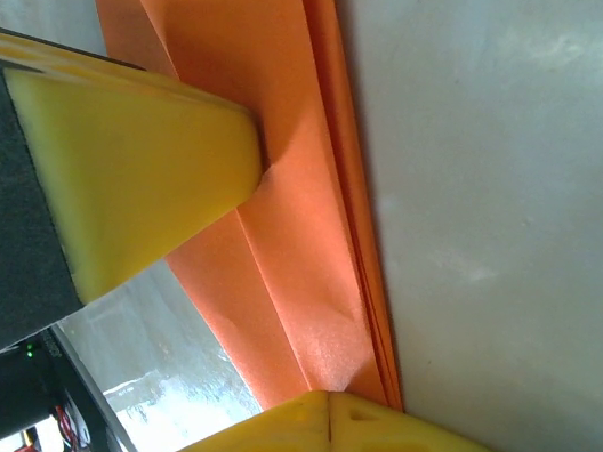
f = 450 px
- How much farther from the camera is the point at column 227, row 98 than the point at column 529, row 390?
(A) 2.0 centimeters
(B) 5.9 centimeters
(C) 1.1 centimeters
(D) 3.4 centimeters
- (D)
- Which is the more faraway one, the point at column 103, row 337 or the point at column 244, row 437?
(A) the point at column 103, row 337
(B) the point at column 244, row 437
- (A)
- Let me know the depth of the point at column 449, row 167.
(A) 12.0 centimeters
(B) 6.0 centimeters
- (B)
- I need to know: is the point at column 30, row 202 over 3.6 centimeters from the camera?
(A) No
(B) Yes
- (B)
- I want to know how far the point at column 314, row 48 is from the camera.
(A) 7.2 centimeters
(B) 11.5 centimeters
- (A)
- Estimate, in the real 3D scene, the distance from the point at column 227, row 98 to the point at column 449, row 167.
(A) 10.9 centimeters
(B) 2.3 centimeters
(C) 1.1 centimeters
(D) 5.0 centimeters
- (D)
